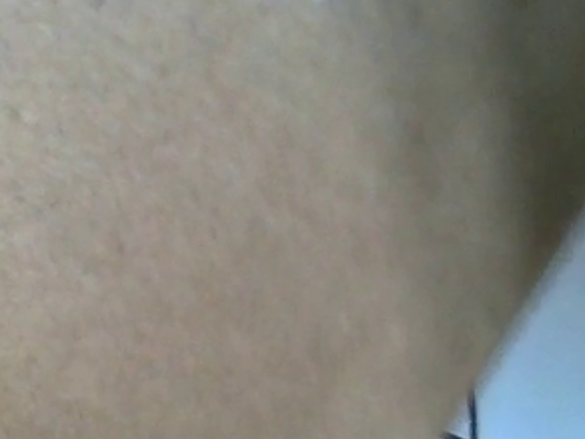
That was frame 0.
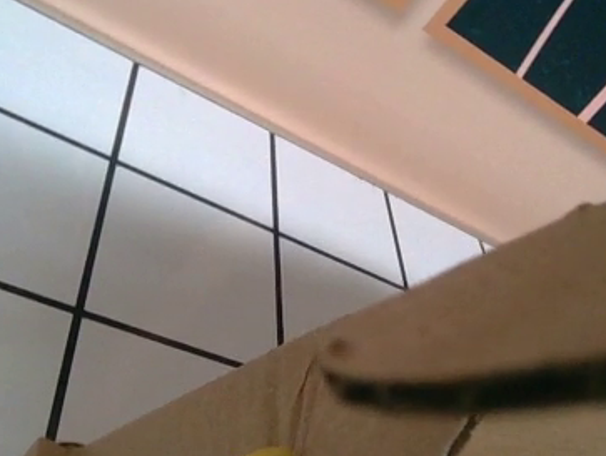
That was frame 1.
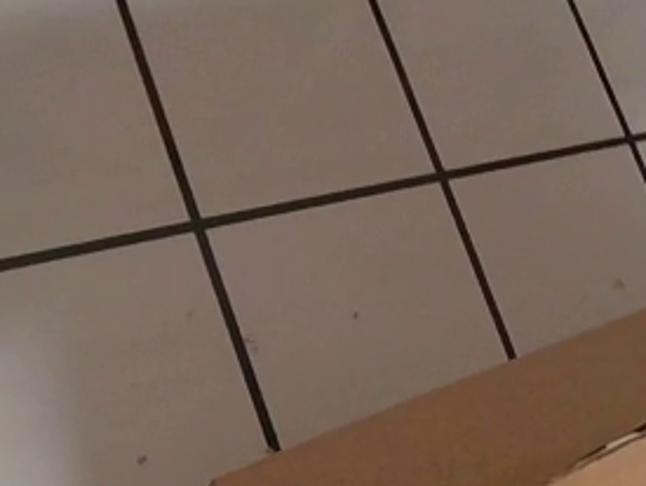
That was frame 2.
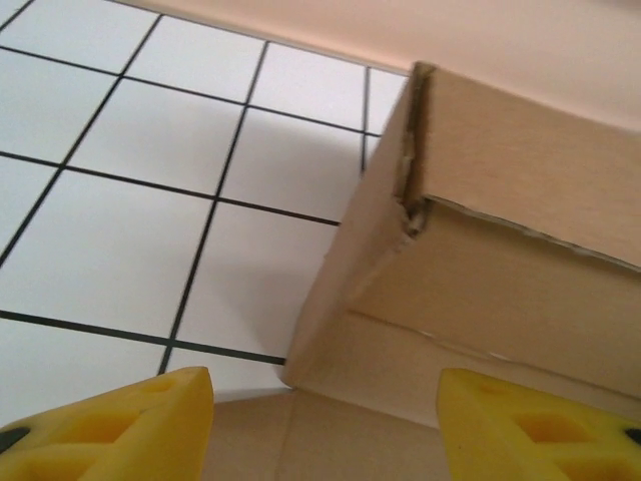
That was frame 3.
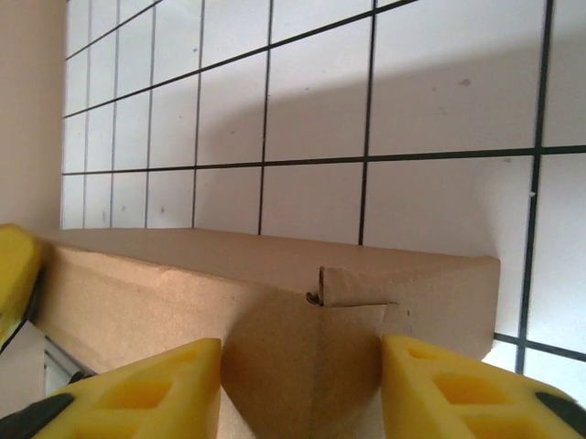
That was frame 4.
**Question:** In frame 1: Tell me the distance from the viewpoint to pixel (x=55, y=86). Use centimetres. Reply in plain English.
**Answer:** Somewhere near 35.1 cm.

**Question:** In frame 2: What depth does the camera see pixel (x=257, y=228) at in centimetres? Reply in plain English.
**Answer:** About 31.7 cm.

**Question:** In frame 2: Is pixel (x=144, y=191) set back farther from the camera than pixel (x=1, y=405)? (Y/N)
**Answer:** Y

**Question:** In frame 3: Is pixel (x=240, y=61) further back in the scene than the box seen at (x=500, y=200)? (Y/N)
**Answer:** Y

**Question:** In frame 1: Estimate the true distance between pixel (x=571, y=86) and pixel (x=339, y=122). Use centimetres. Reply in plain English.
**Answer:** Roughly 17.3 cm in a straight line.

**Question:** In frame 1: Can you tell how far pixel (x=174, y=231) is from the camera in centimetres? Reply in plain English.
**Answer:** Estimated at 33.3 cm.

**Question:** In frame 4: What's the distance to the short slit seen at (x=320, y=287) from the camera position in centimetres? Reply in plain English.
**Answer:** Depth: 7.8 cm.

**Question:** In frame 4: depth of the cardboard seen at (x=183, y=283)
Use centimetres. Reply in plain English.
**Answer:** About 10.7 cm.

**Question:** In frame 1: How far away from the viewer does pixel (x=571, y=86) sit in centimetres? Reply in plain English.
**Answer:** Pixel (x=571, y=86) sits about 49.1 cm away.

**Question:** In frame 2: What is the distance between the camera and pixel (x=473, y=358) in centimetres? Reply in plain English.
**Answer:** Approximately 33.1 cm.

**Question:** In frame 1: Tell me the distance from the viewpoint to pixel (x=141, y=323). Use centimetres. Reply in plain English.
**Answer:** Roughly 28.3 cm.

